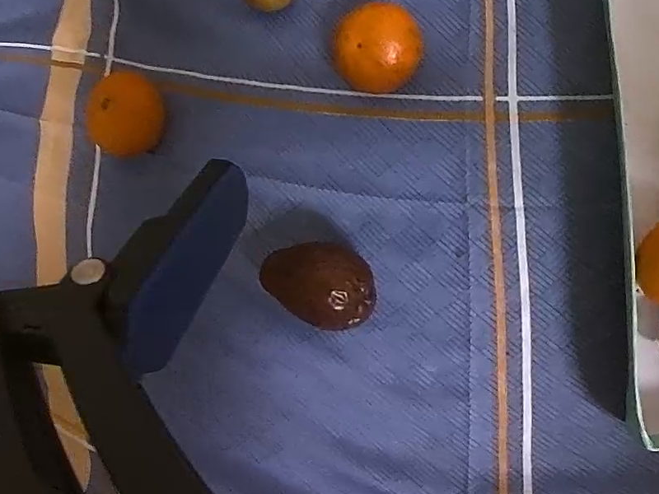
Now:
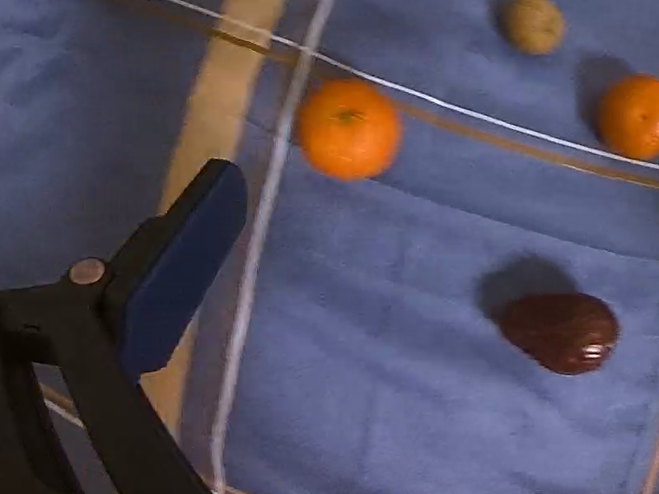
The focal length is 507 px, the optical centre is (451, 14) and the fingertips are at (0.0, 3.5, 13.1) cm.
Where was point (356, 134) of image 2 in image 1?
[114, 116]
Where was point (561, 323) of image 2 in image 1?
[296, 271]
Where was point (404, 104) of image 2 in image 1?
[173, 83]
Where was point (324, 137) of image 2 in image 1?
[96, 125]
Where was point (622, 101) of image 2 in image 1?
[341, 35]
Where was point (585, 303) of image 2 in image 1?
[322, 247]
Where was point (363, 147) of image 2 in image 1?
[122, 126]
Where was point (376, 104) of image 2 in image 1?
[135, 88]
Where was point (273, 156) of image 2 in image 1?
[95, 150]
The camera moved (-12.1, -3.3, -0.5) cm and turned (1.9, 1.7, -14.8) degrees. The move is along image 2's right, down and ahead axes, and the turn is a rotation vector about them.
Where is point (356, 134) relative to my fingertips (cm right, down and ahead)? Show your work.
In image 1: (114, 116)
Lens distortion: too large to triangulate
Estimated depth ≈ 17.7 cm
Right of the camera = (x − centre x) × depth ÷ focal length = (356 − 451) × 17.7 ÷ 507 = -3.3 cm
Down from the camera = (y − centre y) × depth ÷ focal length = (134 − 14) × 17.7 ÷ 507 = 4.2 cm
From the fingertips = (right, down, depth) − fingertips = (-3.3, 4.2, 17.7) − (0.0, 3.5, 13.1) = (-3.3, 0.7, 4.6) cm
Between the fingers? no
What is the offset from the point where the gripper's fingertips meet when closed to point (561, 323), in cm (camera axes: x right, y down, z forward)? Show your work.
In image 1: (296, 271)
Lens distortion: too large to triangulate
Estimated depth ≈ 15.6 cm
Right of the camera ≈ 4.0 cm
Down from the camera ≈ 11.2 cm
From the fingertips = (right, down, depth) − fingertips = (4.0, 11.2, 15.6) − (0.0, 3.5, 13.1) = (4.0, 7.7, 2.5) cm
Between the fingers? no
